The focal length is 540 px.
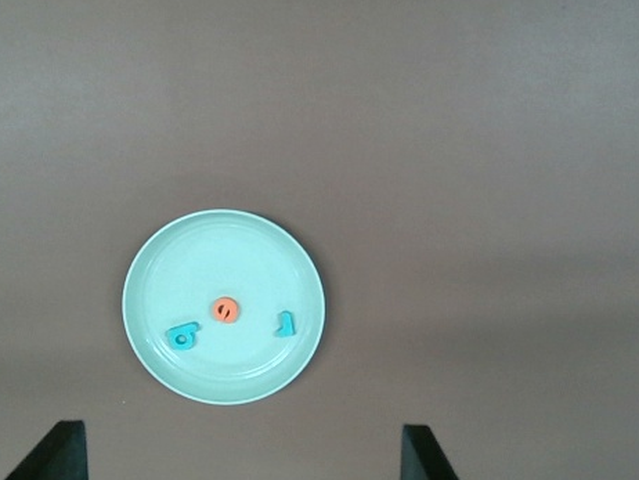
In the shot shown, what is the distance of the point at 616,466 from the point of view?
1.930ft

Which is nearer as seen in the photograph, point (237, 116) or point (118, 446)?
point (237, 116)

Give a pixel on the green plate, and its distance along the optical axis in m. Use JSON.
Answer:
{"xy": [239, 375], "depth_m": 0.547}

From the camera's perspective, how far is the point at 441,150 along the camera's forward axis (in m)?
0.529

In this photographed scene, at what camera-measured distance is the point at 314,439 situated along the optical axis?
571 mm

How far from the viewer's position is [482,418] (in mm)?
574

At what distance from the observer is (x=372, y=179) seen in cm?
53.0

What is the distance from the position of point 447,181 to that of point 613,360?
0.844 feet

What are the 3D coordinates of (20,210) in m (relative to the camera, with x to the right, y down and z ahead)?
(-0.302, -0.029, 0.519)

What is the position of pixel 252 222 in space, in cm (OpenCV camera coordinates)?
(-6.5, -1.7, 51.5)

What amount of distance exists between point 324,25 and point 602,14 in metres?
0.261

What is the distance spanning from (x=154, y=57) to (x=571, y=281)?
46.9 cm

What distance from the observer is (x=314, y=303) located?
0.529 metres

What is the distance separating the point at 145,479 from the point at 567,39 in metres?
0.621

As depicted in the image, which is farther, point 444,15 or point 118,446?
point 118,446

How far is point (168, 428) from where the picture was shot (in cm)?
56.3

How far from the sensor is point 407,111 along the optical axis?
0.521m
